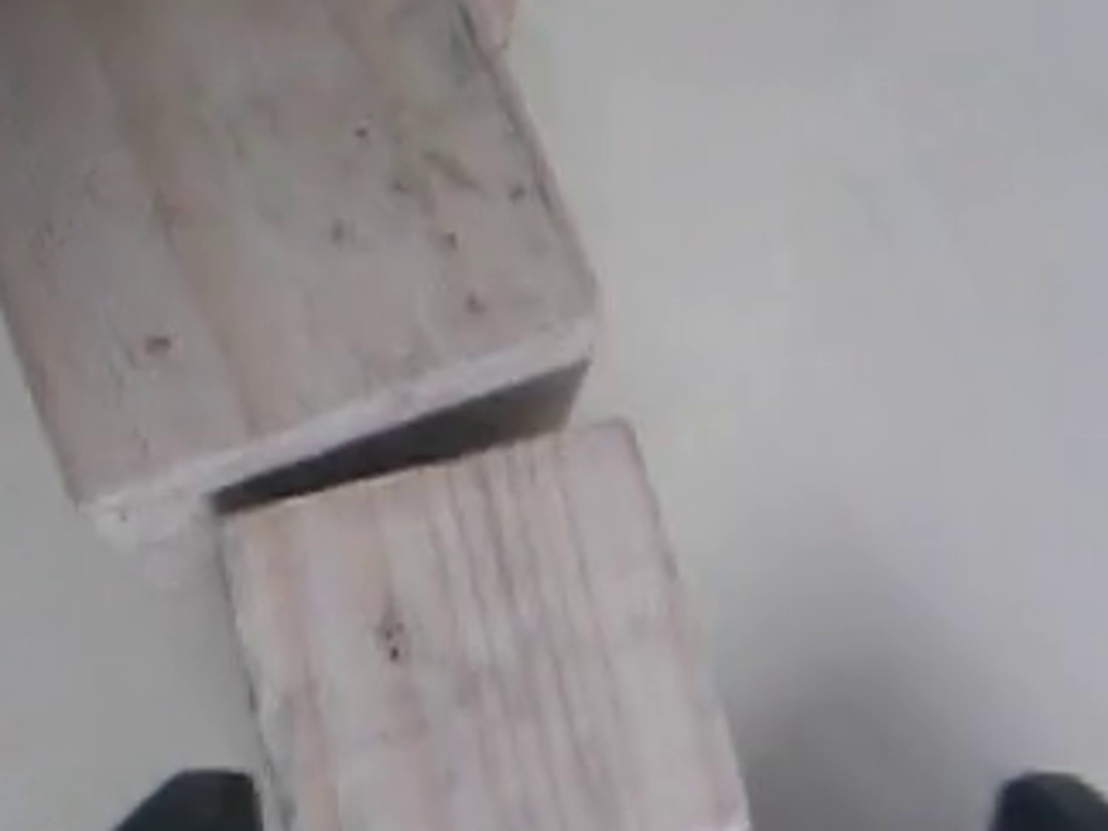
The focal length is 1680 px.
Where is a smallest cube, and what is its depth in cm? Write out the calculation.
Location: (483, 695)
Edge pixels: (263, 743), (691, 622)
Size in the image = √((691 − 263)² + (743 − 622)²) = 445 px
Actual size ≈ 4.7 cm
Distance = focal length × actual size ÷ size in the image = 1680 × 4.7 ÷ 445 = 17.7 cm
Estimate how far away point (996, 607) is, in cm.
23.9
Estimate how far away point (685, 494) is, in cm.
23.9
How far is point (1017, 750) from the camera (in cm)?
23.4
